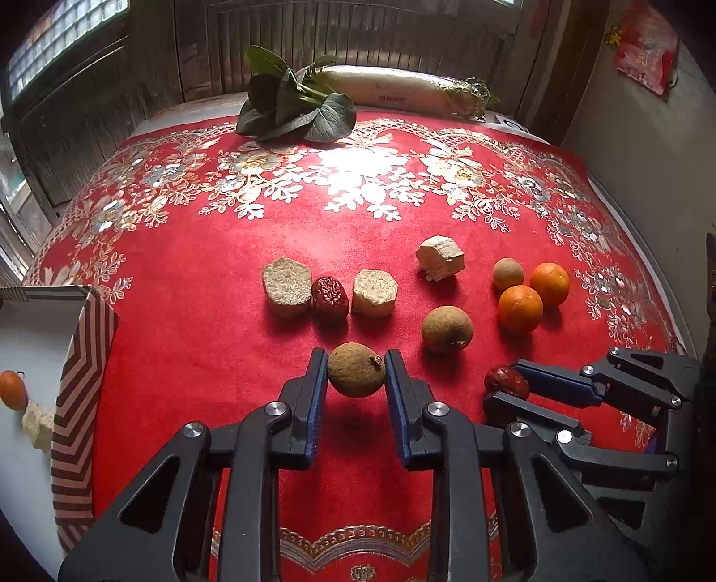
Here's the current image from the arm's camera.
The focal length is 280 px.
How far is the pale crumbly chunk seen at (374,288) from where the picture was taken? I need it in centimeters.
15.5
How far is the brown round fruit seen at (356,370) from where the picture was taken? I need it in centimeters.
10.8
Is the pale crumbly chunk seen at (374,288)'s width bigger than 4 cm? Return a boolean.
False
